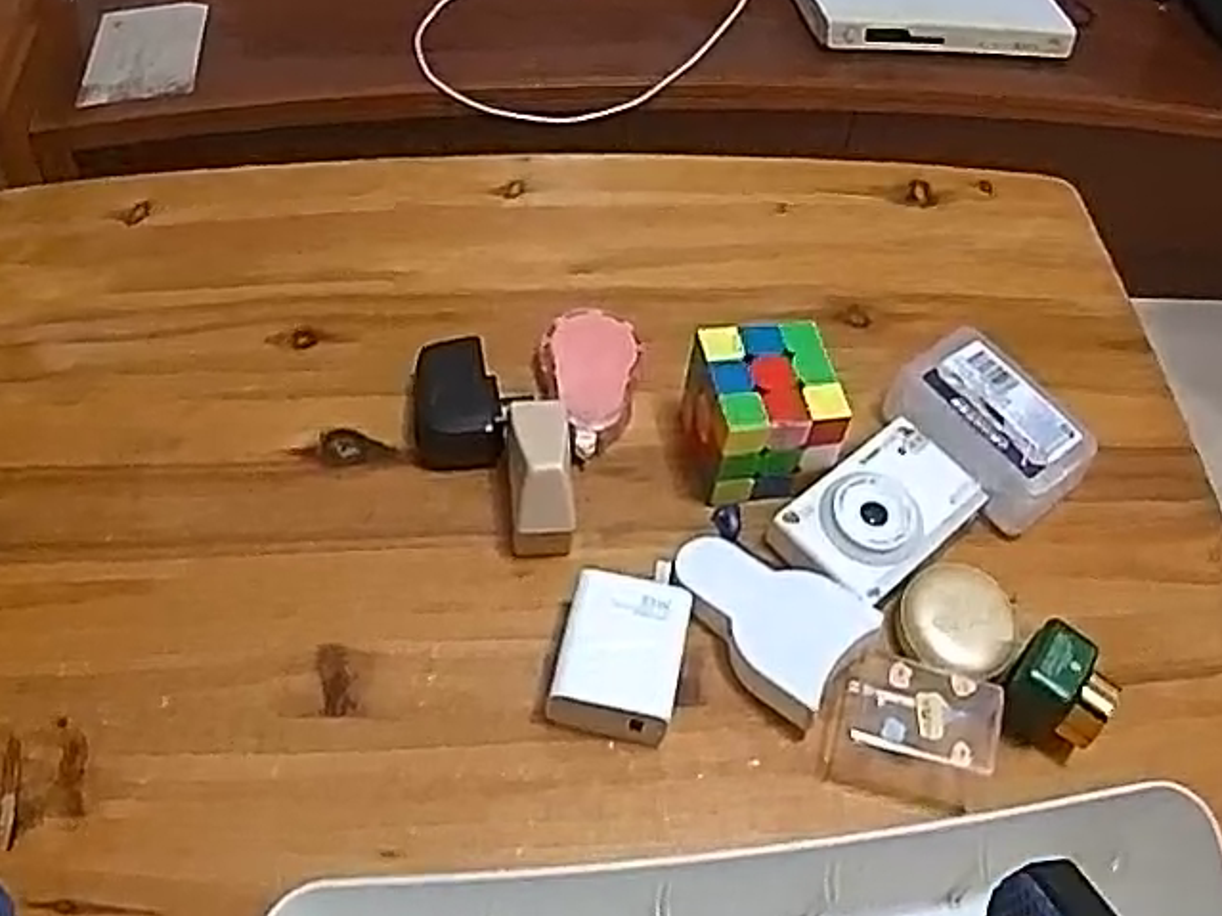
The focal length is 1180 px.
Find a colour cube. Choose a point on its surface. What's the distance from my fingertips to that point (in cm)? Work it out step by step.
Where the fingertips would meet: at (487, 845), depth ~ 13.1 cm
Colour cube: at (767, 412), depth ~ 44.6 cm
Ahead = object depth - fingertip depth = 44.6 - 13.1 = 31.5 cm
Right of the fingertips ~ 10.8 cm
Down from the fingertips ~ -8.4 cm
Straight-line distance = sqrt(ahead**2 + right**2 + down**2) = sqrt(31.5**2 + 10.8**2 + (-8.4)**2) = 34.3 cm
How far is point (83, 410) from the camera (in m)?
0.512
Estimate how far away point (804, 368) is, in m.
0.460
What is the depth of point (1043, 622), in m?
0.419
